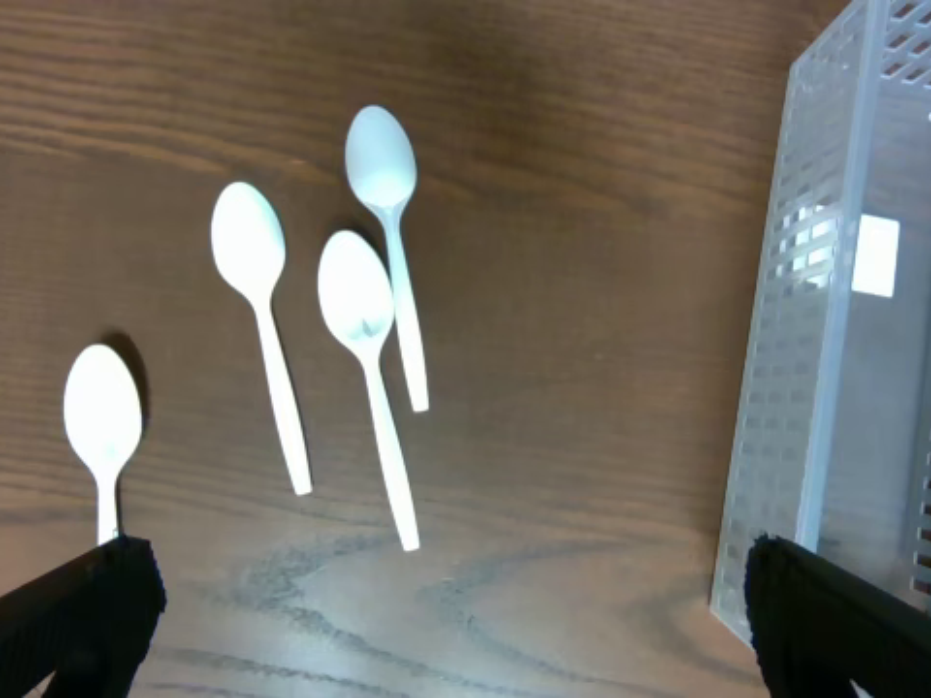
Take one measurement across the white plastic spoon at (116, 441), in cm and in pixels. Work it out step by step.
Actual size ≈ 3.2 cm
Opposite edges: (74, 447), (141, 438)
Size in pixels = √((141 − 74)² + (447 − 438)²) = 68 px
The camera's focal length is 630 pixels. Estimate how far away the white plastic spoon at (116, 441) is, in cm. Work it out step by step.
Distance = focal length × actual size / size in pixels = 630 × 3.2 / 68 = 29.6 cm
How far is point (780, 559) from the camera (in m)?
0.086
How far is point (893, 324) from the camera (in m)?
0.355
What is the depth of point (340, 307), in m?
0.330
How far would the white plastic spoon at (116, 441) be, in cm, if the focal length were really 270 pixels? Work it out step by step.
Distance = focal length × actual size / size in pixels = 270 × 3.2 / 68 = 12.7 cm
